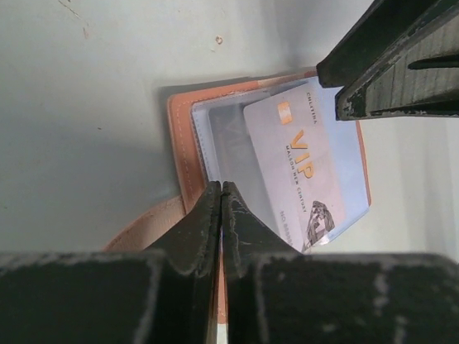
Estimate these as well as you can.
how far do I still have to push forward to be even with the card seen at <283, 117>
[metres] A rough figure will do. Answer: 0.05 m
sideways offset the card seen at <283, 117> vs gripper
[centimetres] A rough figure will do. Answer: 3 cm to the right
